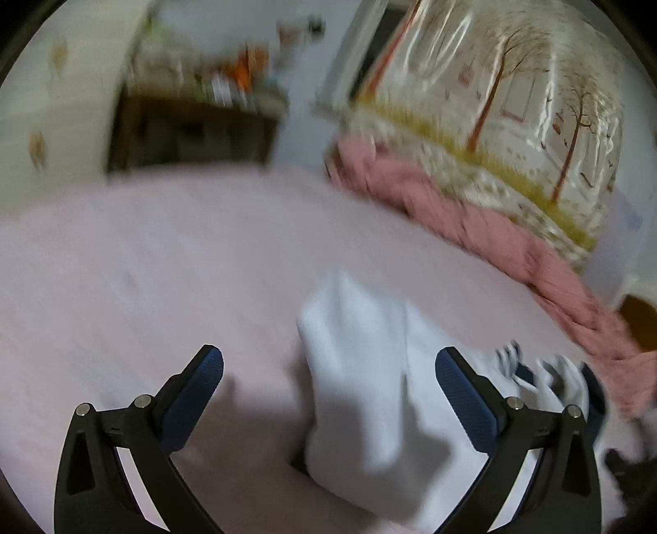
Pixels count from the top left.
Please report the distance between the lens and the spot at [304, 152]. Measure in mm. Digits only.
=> 1314
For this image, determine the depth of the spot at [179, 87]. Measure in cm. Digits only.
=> 64.8
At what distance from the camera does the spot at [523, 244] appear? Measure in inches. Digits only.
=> 31.0
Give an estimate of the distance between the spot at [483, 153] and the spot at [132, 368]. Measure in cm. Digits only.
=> 133.5
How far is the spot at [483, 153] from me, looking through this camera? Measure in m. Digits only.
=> 0.917
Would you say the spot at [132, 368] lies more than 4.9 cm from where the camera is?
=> Yep.
